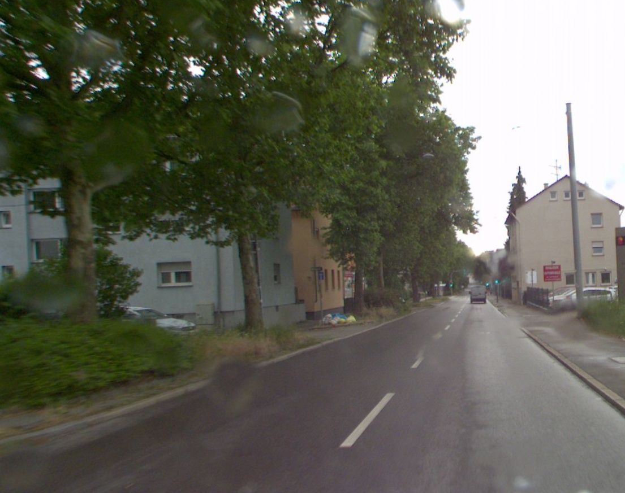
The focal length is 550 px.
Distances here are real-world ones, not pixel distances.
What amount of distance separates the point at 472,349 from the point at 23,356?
9.80m

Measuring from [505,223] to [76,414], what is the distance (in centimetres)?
6183

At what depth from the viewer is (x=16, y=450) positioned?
258 inches

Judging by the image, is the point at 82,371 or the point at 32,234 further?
the point at 32,234

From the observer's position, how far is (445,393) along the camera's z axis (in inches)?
317

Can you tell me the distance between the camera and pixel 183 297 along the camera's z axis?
29.0 metres

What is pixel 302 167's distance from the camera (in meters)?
15.4

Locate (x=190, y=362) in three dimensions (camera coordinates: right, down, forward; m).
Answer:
(-2.02, 2.09, 10.73)

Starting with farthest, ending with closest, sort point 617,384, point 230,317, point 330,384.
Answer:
point 230,317, point 330,384, point 617,384

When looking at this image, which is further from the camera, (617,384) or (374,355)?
(374,355)

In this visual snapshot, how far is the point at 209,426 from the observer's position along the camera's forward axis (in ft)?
23.1

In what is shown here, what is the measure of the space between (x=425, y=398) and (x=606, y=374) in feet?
10.4

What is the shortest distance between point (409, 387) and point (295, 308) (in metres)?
28.2

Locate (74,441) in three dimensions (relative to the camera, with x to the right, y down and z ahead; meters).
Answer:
(-2.44, 2.11, 6.79)

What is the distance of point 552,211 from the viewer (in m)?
51.2

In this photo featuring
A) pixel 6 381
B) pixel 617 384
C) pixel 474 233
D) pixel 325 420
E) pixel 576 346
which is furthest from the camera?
pixel 474 233

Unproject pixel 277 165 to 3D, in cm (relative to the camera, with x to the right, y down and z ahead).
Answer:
(-67, -196, 1455)

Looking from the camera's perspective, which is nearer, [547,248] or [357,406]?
[357,406]

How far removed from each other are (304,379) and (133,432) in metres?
3.82

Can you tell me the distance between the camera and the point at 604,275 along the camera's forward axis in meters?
54.8

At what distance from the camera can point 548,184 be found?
58336 mm

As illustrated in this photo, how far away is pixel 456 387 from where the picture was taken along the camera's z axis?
8550 mm

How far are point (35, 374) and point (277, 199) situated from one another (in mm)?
11310
